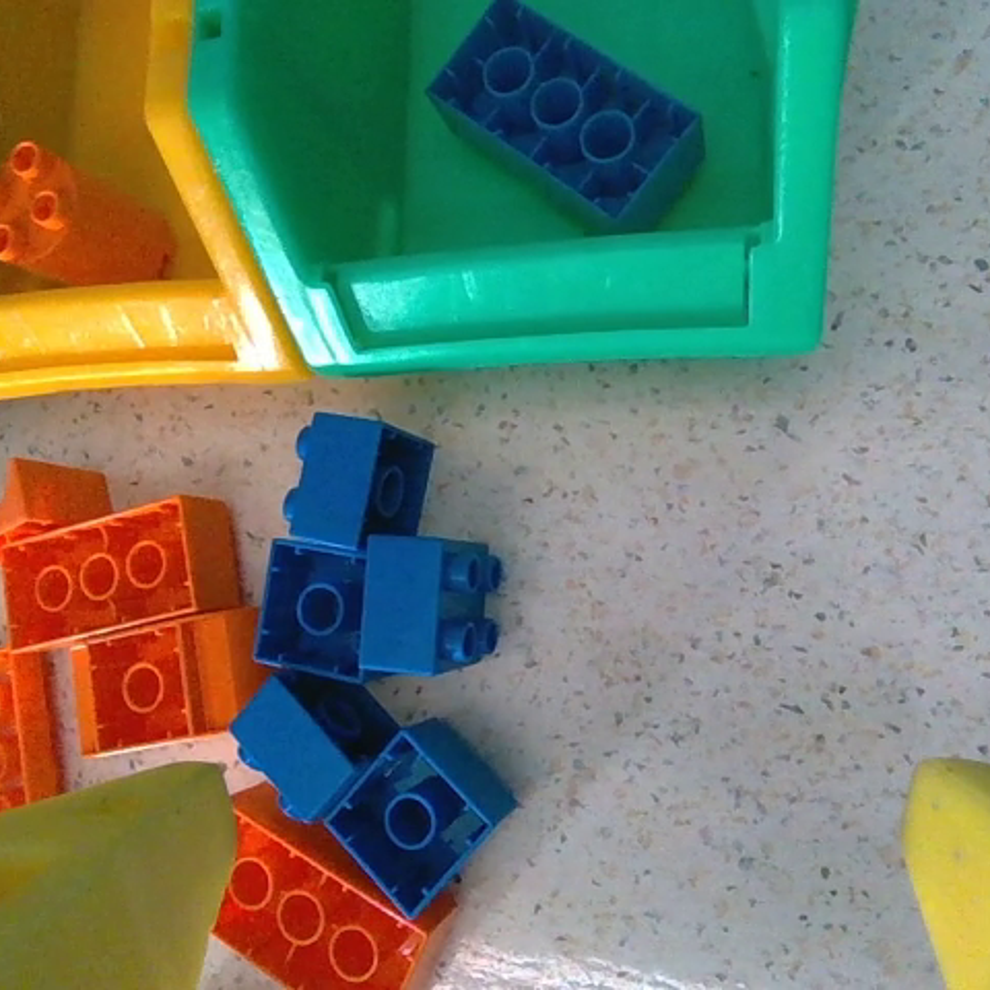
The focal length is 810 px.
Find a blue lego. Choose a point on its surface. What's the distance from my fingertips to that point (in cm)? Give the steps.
Where the fingertips would meet: pixel (565, 803), depth: about 9.3 cm
Blue lego: pixel (553, 108), depth: about 19.8 cm
Forward = object depth - fingertip depth = 19.8 - 9.3 = 10.5 cm
Right of the fingertips: about -0.1 cm
Down from the fingertips: about -13.2 cm
Total distance = sqrt(forward^2 + right^2 + down^2) = sqrt(10.5^2 + (-0.1)^2 + (-13.2)^2) = 16.9 cm
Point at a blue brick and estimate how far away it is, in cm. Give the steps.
Location: (366, 473)
Edges: (345, 549), (370, 422)
Size in the image = sqrt((370 - 345)^2 + (549 - 422)^2) = 129 px
Real size: about 3.1 cm
Depth = focal length * real size / size in the image = 810 * 3.1 / 129 = 19.5 cm
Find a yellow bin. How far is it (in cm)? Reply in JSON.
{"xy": [85, 77], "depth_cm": 26.1}
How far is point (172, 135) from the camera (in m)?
0.16
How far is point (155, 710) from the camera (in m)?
0.21
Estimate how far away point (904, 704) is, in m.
0.18
